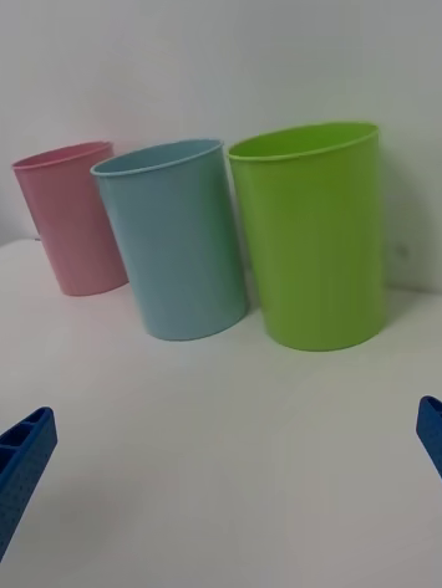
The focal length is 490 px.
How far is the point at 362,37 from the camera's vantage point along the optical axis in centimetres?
51.1

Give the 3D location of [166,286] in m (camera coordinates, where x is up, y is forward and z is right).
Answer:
(0.010, 0.593, -0.065)

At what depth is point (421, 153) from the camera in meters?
0.531

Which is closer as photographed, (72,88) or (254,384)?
(254,384)

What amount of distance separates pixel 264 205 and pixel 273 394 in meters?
0.190

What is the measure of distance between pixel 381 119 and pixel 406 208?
0.107 m

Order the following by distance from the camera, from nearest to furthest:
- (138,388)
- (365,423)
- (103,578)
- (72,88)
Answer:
(103,578)
(365,423)
(138,388)
(72,88)

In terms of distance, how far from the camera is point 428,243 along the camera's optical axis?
1.889 ft

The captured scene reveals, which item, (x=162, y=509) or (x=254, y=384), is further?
(x=254, y=384)

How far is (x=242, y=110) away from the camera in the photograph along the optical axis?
0.652 metres

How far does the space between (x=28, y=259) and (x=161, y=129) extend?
18.61 inches

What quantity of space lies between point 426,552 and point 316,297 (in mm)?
258

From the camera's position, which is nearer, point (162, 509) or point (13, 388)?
point (162, 509)

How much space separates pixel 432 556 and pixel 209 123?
1.921ft

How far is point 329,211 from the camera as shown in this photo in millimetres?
468

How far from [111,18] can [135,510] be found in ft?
2.224

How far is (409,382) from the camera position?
47.1 cm

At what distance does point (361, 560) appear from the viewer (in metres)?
0.325

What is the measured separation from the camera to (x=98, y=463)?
0.458m

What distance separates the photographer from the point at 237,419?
47.3cm

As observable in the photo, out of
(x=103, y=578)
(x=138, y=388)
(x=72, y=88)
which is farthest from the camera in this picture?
(x=72, y=88)

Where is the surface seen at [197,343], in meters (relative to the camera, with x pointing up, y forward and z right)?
(-0.061, 0.614, -0.029)

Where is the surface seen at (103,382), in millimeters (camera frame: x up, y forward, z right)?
(-102, 577, -136)
